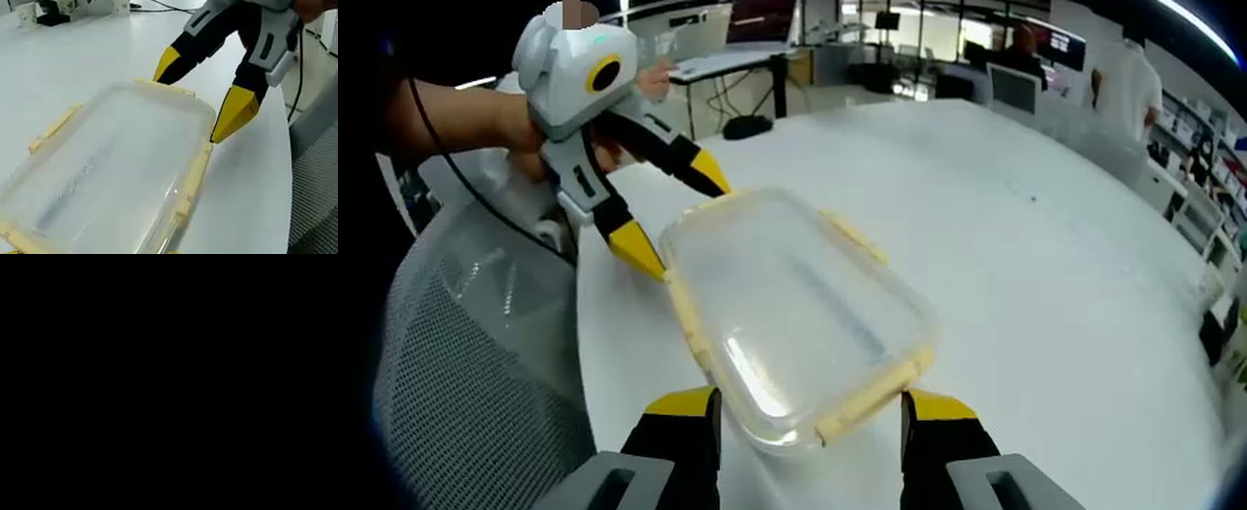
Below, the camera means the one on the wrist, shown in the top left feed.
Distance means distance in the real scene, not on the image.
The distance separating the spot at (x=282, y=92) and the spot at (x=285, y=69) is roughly 27.1 cm.
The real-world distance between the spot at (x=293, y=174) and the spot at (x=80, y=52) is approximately 44.9 cm.
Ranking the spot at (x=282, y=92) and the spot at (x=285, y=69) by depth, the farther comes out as the spot at (x=282, y=92).
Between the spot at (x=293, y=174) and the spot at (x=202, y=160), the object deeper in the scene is the spot at (x=293, y=174).
